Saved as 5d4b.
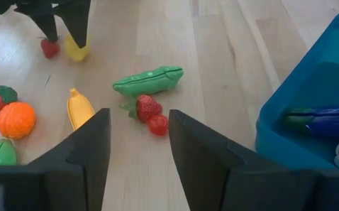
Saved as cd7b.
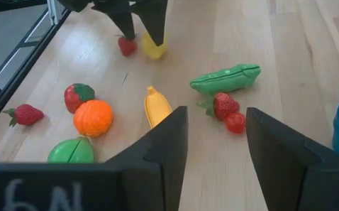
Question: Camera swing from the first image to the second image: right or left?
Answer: left

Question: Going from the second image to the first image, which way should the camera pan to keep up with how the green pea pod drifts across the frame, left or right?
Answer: left

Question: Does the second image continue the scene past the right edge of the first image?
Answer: no

